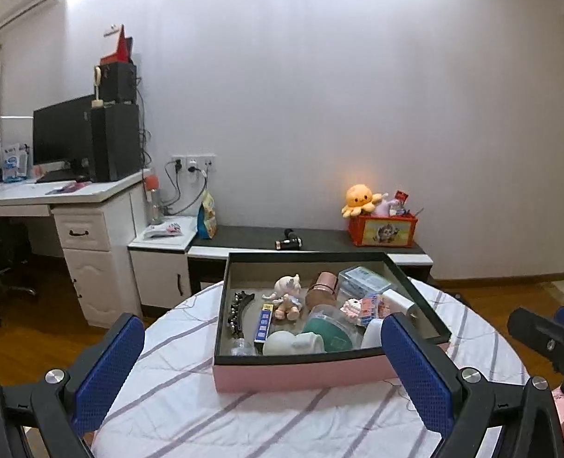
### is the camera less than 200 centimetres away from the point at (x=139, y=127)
yes

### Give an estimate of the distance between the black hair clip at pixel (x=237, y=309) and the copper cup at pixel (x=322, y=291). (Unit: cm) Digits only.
12.5

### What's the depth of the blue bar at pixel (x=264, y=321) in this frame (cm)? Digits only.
36.5

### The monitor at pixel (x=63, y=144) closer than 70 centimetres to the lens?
no

